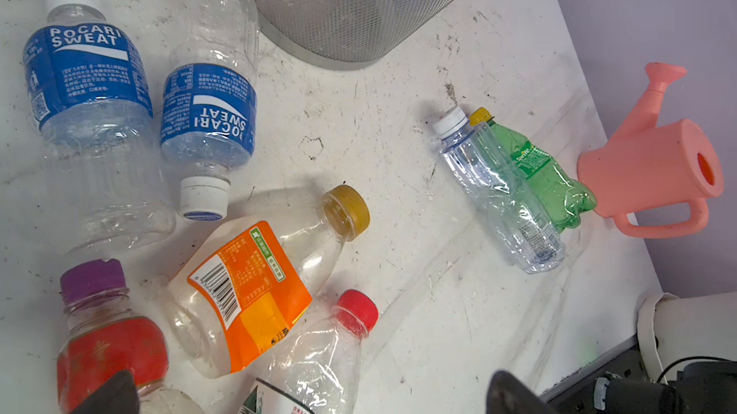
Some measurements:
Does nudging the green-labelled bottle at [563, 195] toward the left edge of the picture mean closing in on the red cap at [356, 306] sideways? yes
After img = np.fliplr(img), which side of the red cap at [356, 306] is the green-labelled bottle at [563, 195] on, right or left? left
